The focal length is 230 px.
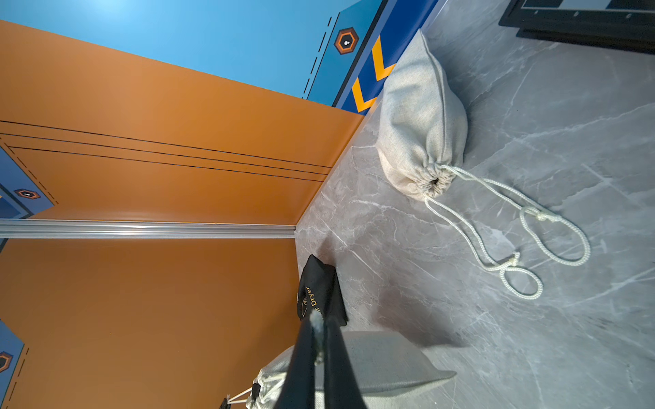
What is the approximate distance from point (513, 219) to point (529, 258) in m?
0.04

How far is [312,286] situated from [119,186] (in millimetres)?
612

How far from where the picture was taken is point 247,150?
2.068 feet

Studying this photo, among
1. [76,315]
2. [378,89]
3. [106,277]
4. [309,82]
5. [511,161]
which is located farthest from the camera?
[106,277]

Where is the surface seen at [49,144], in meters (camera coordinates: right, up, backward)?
(-0.609, 0.116, -0.514)

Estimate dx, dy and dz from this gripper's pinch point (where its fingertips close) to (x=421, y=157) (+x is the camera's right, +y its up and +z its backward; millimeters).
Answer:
(128, 101, -197)

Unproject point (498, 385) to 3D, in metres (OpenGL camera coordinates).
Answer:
(0.208, -0.202, -0.267)

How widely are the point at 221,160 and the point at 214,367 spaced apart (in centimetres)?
60.7

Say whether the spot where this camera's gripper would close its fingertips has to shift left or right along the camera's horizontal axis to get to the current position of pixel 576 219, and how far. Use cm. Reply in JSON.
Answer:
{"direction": "right", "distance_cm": 24.4}

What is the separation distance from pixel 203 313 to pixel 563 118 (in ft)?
3.13

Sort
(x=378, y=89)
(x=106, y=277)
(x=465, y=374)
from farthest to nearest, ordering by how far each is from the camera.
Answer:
(x=106, y=277) → (x=378, y=89) → (x=465, y=374)

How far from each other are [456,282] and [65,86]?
0.74 m

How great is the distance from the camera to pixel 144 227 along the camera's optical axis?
2.669 ft

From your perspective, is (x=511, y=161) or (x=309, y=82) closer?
(x=511, y=161)

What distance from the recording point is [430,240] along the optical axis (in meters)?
0.36

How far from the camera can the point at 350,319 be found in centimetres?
55.7

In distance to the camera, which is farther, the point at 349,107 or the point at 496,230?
the point at 349,107

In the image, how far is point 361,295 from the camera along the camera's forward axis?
0.52 m

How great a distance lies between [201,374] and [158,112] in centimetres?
71.0

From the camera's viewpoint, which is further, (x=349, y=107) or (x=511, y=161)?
(x=349, y=107)

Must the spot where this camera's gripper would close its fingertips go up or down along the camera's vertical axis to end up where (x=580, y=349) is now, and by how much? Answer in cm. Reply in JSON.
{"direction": "down", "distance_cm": 7.9}

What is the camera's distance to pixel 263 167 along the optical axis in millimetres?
697

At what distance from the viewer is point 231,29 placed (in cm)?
39.5

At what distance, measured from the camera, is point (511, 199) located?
265mm

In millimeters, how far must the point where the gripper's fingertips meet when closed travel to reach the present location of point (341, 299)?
534

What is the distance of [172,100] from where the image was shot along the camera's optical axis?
1.569ft

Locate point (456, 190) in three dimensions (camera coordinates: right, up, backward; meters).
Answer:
(0.196, 0.013, -0.329)
